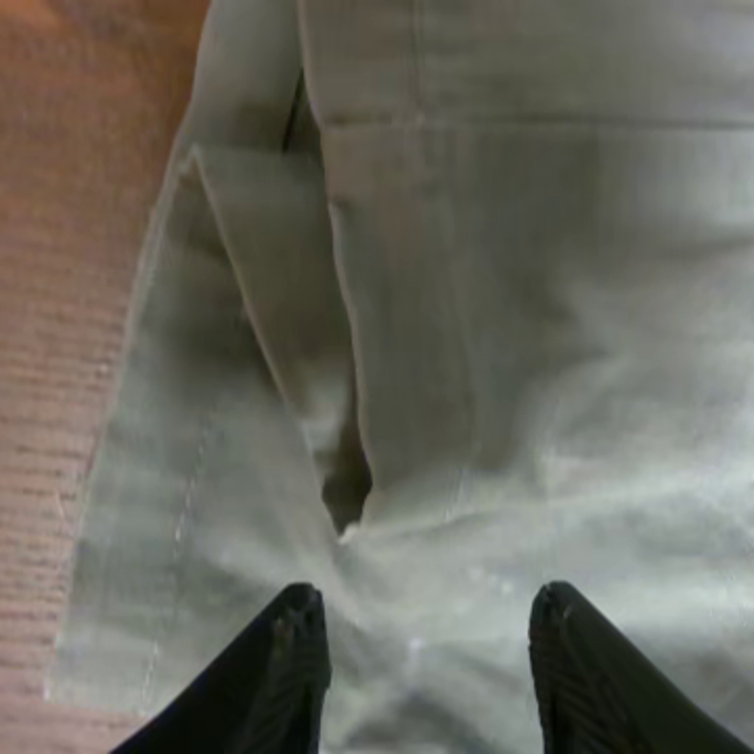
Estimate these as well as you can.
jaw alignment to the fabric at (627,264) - right 1.6 in; up 1.3 in
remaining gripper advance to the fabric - 2.5 in
